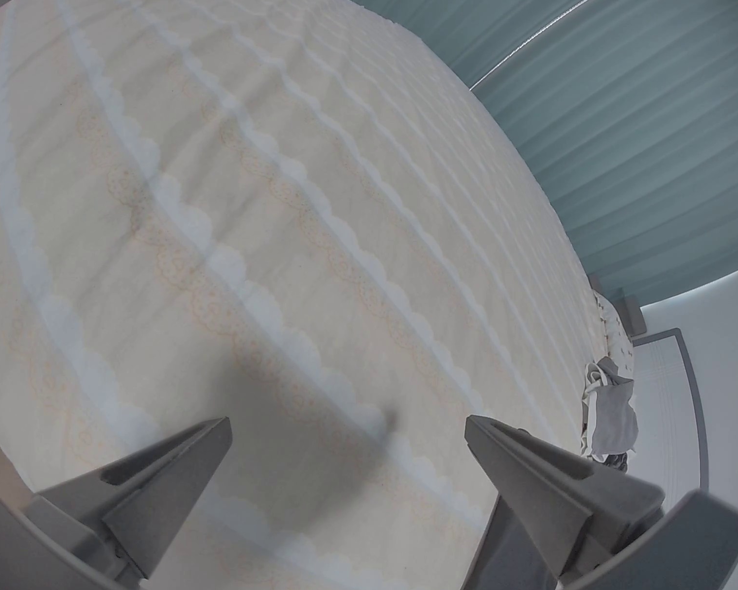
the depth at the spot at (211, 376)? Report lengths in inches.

3.6

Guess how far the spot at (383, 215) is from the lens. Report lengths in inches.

7.8

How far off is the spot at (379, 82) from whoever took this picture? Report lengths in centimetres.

29.7

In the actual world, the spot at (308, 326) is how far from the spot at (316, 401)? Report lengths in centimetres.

3.9

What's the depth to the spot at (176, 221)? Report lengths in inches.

4.0

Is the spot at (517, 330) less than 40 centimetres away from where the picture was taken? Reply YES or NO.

YES

